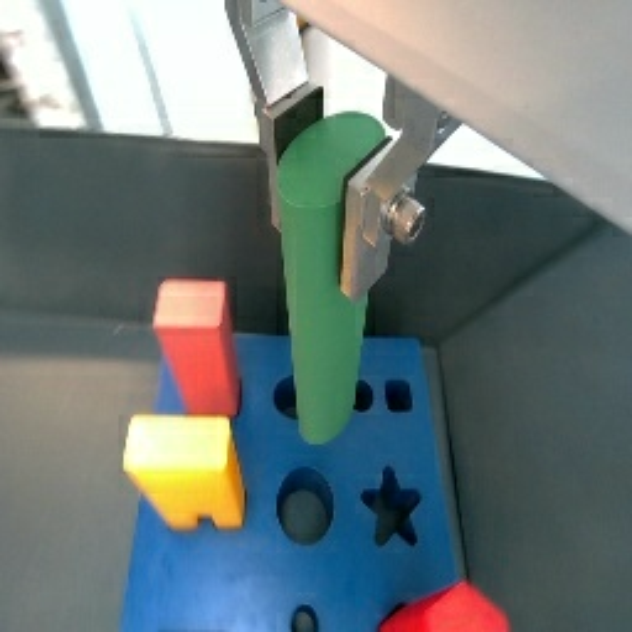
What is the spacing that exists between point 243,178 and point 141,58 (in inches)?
5.35

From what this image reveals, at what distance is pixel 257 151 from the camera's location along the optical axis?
1.031ft

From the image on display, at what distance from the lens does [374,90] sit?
484 millimetres

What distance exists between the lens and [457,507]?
1.123 ft

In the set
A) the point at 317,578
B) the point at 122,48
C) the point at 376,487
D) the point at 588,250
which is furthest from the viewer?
the point at 122,48

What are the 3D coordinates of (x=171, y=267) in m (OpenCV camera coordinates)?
(-0.131, -0.034, 0.368)

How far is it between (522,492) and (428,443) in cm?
7.8

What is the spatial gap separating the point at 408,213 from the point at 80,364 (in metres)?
0.373

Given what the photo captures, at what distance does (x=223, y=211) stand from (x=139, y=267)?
9.9cm

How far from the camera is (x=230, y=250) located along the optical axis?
0.358m

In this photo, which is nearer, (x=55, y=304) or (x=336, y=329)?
(x=336, y=329)

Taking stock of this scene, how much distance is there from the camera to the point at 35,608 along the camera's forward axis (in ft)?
0.957

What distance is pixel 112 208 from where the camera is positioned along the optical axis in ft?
1.105

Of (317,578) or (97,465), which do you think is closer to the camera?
(317,578)

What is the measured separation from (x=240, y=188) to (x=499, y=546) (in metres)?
0.304

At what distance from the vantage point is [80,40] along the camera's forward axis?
0.328m

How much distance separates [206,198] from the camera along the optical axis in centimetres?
33.2

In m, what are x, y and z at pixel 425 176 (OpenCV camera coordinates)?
(0.096, -0.086, 0.316)

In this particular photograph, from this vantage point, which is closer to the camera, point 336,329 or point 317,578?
point 336,329

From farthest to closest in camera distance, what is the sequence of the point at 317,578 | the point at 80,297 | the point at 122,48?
the point at 80,297 > the point at 122,48 > the point at 317,578

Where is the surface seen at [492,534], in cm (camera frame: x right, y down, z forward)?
(15.0, 13.4, 31.1)

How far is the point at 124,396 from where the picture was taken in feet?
1.206

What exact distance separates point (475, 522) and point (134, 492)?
0.292 meters
